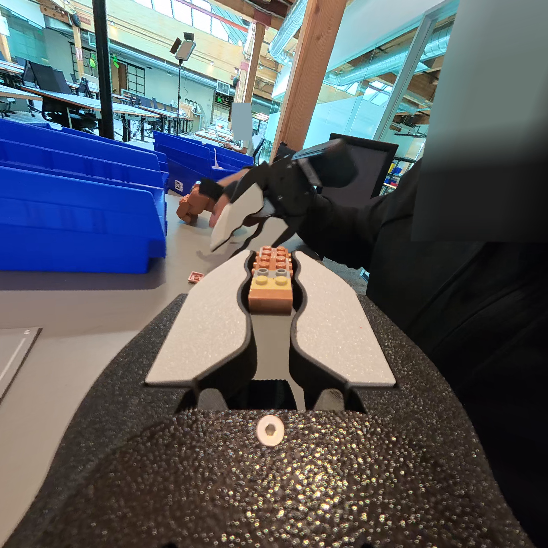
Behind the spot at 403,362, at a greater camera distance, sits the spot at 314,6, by 1146 mm.
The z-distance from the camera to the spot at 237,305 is 87 mm.
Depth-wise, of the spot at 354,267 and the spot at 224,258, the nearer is the spot at 224,258.
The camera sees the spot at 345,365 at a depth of 66 mm.
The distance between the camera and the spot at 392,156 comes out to 734 mm.
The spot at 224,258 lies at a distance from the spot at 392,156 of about 686 mm.
